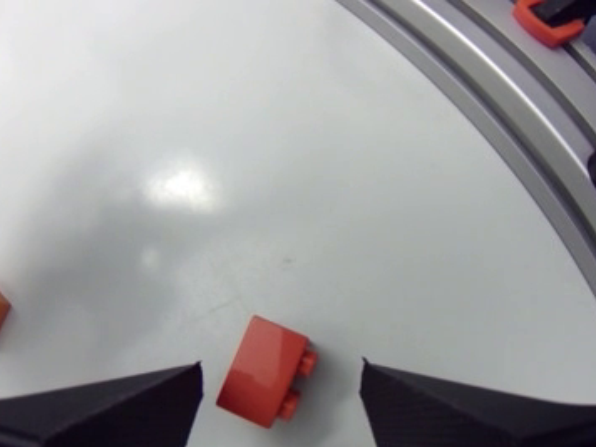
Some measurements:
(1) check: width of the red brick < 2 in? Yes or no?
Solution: yes
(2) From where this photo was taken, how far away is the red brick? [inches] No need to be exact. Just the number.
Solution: 5
